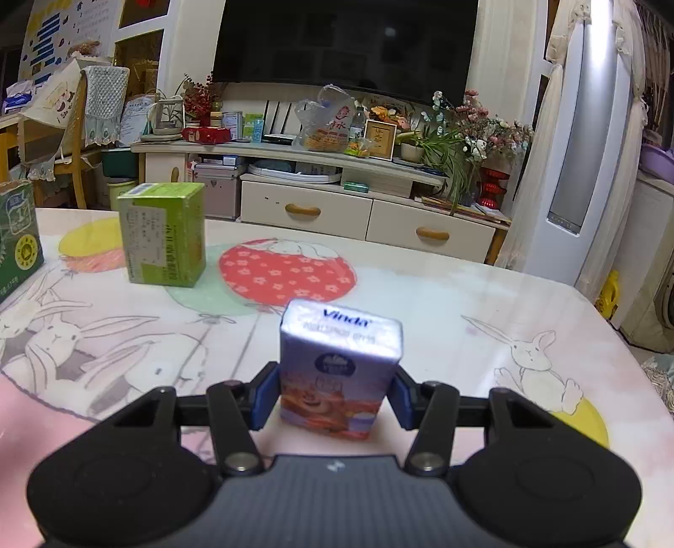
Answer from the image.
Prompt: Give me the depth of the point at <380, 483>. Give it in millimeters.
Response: 49 mm, roughly.

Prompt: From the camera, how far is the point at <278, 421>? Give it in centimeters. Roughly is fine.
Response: About 14 cm.

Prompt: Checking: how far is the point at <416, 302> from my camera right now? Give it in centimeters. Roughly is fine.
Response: Its depth is about 27 cm.

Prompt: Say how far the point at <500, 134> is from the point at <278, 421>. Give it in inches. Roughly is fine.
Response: The distance is about 54 in.

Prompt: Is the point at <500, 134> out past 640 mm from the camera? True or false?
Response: True.

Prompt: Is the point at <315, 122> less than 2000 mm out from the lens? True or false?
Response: True.

